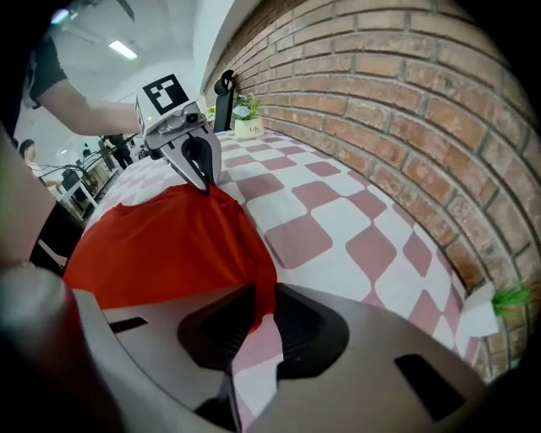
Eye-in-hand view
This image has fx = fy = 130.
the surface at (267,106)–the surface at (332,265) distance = 73.4 centimetres
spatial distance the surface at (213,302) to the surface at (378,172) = 37.8 centimetres
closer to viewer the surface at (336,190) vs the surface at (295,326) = the surface at (295,326)
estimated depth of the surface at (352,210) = 20.0 centimetres
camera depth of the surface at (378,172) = 23.3 centimetres
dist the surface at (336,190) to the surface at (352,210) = 5.6 centimetres
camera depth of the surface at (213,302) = 6.9 centimetres
